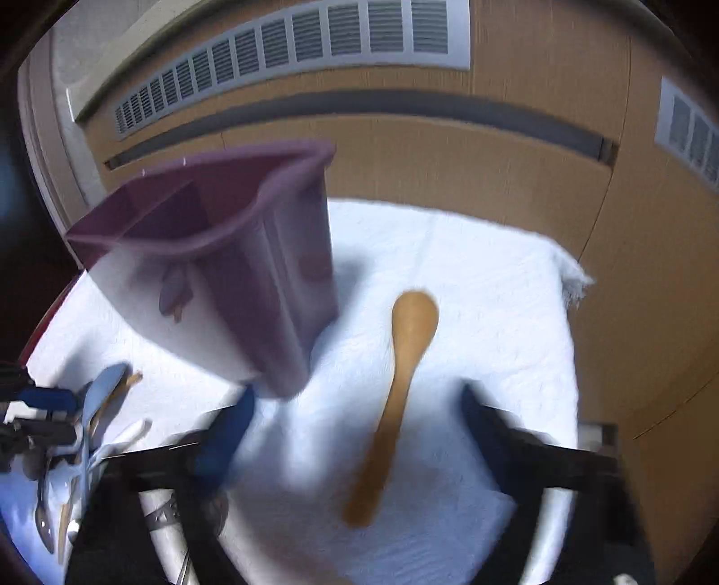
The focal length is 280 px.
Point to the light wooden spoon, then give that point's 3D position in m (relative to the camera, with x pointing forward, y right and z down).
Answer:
(400, 396), at (0.136, 0.022, 0.047)

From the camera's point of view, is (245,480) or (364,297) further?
(364,297)

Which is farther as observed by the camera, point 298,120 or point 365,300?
point 298,120

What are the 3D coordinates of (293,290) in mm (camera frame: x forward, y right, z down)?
(119, -28, -6)

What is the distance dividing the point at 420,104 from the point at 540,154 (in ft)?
0.385

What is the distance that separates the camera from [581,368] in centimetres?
33.7

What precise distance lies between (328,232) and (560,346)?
0.534ft

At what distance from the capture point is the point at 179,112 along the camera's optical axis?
254 millimetres

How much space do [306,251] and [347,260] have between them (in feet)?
0.323

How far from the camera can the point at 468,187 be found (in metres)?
0.235

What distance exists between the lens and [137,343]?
0.561 ft

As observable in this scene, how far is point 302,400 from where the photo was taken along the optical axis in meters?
0.141

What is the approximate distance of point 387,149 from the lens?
0.777 ft

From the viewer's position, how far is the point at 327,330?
172mm

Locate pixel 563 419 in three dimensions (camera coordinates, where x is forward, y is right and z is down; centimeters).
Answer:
(11.5, 11.7, 6.5)

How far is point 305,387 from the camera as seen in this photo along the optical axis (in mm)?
146

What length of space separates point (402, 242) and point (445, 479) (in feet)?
0.595

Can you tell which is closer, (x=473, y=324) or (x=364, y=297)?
(x=473, y=324)
